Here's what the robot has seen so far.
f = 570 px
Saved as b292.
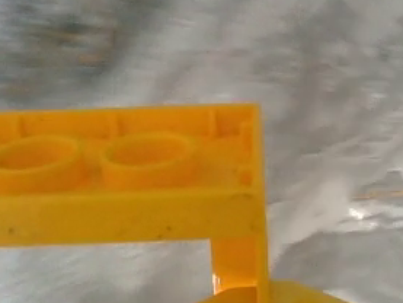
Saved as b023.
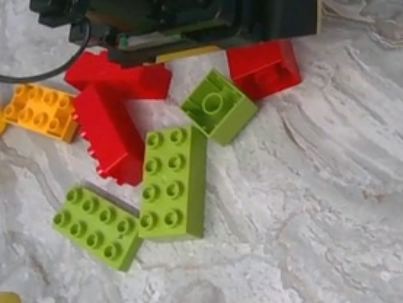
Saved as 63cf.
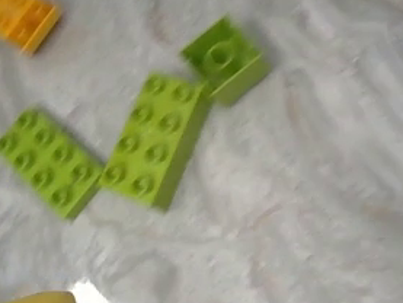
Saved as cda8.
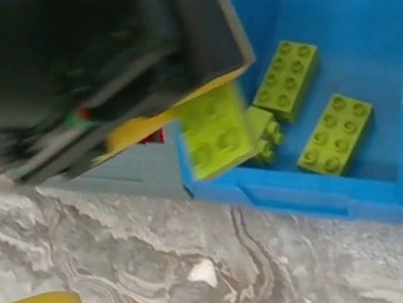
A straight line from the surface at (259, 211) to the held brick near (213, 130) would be 181 mm long.
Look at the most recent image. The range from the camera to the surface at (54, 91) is 168 mm.
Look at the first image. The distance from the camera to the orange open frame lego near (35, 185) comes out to 72 mm.
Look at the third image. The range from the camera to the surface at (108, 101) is 317 mm.
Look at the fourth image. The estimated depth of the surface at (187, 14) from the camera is 188 mm.
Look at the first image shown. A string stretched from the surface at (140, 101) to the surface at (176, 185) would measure 75 mm.
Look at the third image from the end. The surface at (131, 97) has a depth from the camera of 383 mm.
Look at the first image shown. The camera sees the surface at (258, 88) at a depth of 134 mm.
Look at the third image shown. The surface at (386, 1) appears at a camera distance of 279 mm.
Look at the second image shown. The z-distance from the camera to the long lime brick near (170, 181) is 325 mm.
